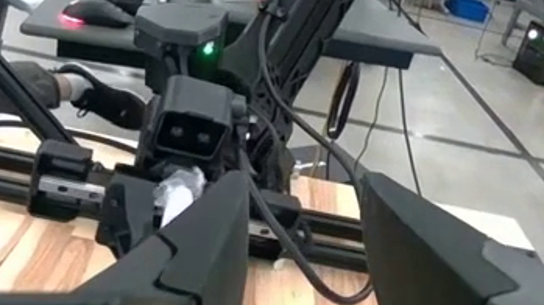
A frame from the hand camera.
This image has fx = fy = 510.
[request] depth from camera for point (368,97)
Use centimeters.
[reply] 341.3 centimeters
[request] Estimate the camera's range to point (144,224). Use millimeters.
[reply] 308 millimeters
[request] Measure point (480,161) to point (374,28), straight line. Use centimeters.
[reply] 220.8 centimeters
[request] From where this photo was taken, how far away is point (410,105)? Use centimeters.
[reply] 345.2 centimeters
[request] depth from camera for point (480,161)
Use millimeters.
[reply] 2950 millimeters
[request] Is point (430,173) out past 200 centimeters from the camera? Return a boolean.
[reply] True
